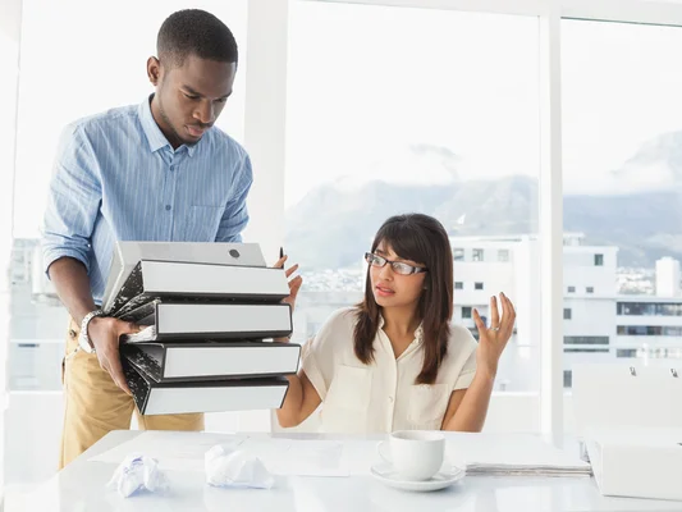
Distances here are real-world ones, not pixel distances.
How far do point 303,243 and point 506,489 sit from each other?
1.94 m

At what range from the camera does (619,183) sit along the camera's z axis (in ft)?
10.3

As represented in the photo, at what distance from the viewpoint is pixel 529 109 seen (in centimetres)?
307

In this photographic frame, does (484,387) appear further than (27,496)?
Yes

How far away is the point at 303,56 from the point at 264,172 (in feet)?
1.63

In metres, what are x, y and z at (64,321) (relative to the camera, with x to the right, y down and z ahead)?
(-1.05, 0.25, 2.78)

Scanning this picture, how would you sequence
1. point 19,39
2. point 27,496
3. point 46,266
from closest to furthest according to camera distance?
point 27,496 → point 46,266 → point 19,39

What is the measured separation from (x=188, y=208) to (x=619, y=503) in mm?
1193

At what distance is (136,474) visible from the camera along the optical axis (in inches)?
38.5

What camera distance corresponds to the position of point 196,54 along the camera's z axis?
5.16 feet

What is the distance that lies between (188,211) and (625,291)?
2122 mm

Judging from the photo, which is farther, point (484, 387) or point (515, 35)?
point (515, 35)

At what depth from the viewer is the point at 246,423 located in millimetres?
2757

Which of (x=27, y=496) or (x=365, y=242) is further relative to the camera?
(x=365, y=242)

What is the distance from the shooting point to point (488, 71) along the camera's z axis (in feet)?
9.90

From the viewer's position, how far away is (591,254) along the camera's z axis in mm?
3144

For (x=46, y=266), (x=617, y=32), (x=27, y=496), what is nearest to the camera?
(x=27, y=496)

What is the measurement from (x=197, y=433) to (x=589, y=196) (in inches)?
89.7

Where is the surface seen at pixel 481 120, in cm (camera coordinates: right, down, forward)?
(58, -56, 300)

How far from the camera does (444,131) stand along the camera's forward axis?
297cm

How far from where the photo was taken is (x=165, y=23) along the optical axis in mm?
1661

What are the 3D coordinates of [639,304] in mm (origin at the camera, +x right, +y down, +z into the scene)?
(1297, 209, 3165)

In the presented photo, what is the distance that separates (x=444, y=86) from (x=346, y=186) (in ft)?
1.90
